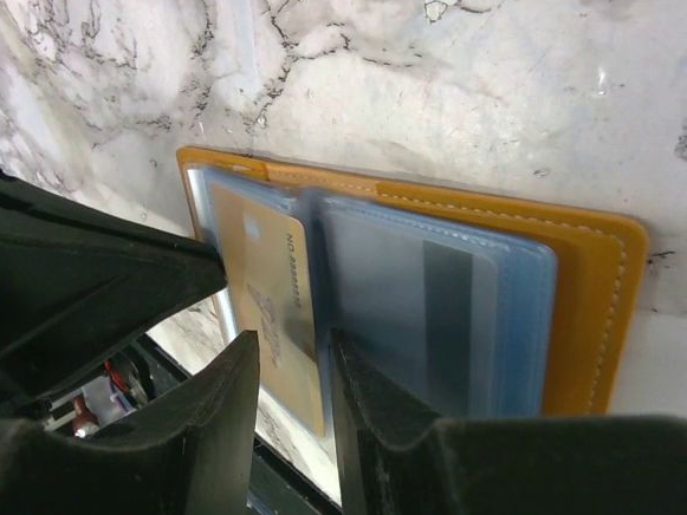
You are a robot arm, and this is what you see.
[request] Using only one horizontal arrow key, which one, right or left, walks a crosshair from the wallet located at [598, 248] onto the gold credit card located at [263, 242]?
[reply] Left.
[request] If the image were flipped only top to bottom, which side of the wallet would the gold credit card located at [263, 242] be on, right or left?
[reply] Left.
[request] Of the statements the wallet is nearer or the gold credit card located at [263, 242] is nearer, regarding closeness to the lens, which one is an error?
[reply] The gold credit card is nearer.
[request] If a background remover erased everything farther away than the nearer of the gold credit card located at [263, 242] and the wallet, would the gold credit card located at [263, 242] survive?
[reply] No.
